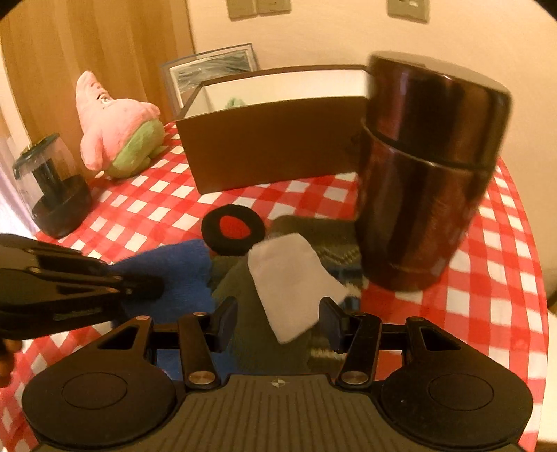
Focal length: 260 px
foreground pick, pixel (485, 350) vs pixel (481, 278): Pixel (485, 350).
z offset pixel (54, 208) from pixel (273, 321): 12.5 centimeters.
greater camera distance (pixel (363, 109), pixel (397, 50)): Pixel (397, 50).
